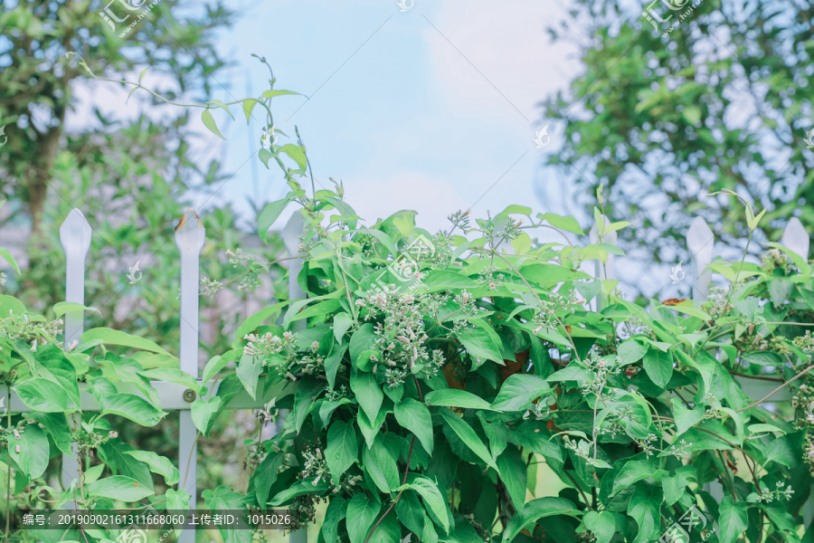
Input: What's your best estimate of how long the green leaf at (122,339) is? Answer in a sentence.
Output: A ruler laid along the green leaf at (122,339) would read about 0.088 metres.
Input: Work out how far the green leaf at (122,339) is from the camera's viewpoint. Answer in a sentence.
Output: Measured from the camera, the green leaf at (122,339) is 0.769 metres away.
